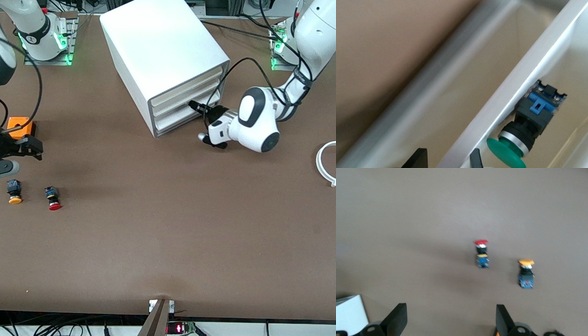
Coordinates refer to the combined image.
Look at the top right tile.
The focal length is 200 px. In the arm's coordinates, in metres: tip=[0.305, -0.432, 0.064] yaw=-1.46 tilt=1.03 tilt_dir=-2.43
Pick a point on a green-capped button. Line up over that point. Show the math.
Green-capped button: at (524, 130)
Where the gripper would land: (409, 116)
Gap right in the image: about 0.057 m
Gap up in the image: about 0.018 m (measured parallel to the ground, though from here the point appears below the landing spot)
Image right, in the arm's axes = (cos(yaw), sin(yaw)) = (cos(-1.46), sin(-1.46)) = (0.111, -0.994)
Image up, in the arm's axes = (-sin(yaw), cos(yaw)) = (0.994, 0.111)
Move = gap right * image right + gap up * image up = 0.057 * (0.111, -0.994) + 0.018 * (0.994, 0.111) = (0.024, -0.055) m
Goal = tip + move = (0.305, -0.432) + (0.024, -0.055) = (0.329, -0.487) m
Distance to move = sqrt(0.024^2 + (-0.055)^2) = 0.060 m
Lined up before moving (within 0.02 m)? 0.060 >= 0.02, so no
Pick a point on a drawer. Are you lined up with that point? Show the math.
Drawer: at (524, 76)
Where the gripper would land: (409, 116)
Gap right in the image: about 0.067 m
Gap up in the image: about 0.061 m
Image right, in the arm's axes = (cos(yaw), sin(yaw)) = (cos(-1.46), sin(-1.46)) = (0.111, -0.994)
Image up, in the arm's axes = (-sin(yaw), cos(yaw)) = (0.994, 0.111)
Move = gap right * image right + gap up * image up = 0.067 * (0.111, -0.994) + 0.061 * (0.994, 0.111) = (0.068, -0.060) m
Goal = tip + move = (0.305, -0.432) + (0.068, -0.060) = (0.373, -0.492) m
Distance to move = sqrt(0.068^2 + (-0.060)^2) = 0.091 m
Lined up (within 0.02 m)? 0.091 >= 0.02, so no
